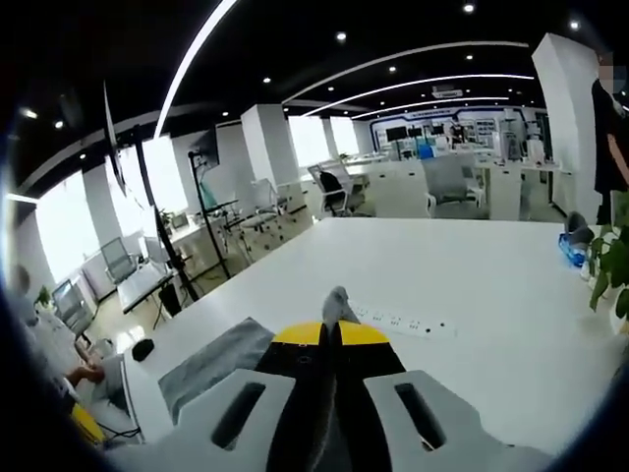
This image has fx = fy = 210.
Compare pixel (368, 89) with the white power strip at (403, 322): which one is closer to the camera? The white power strip at (403, 322)
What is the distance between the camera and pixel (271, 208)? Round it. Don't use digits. Three hundred nineteen centimetres
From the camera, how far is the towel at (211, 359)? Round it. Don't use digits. Thirty-six centimetres
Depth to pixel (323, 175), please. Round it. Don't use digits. Two hundred fifty-five centimetres
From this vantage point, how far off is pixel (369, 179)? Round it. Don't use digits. Two hundred seventy-seven centimetres
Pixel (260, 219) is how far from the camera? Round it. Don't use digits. Three hundred two centimetres
